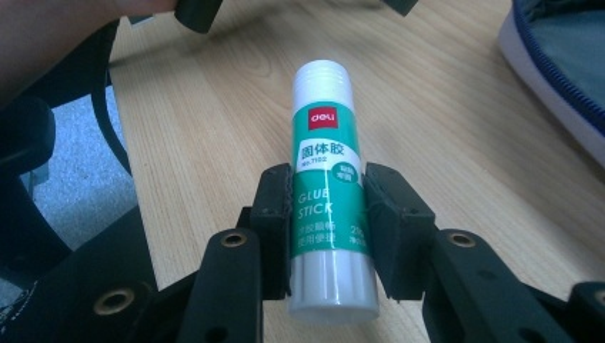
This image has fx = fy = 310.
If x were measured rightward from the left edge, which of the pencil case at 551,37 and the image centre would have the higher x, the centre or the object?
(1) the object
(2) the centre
1
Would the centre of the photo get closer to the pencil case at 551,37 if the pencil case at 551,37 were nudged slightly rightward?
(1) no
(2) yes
1
